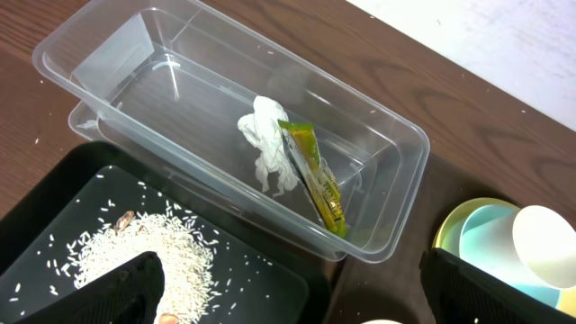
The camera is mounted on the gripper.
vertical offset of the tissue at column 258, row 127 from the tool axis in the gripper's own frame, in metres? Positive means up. -0.030
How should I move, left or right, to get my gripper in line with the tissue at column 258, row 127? left
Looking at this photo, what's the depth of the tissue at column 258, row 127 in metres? 0.307
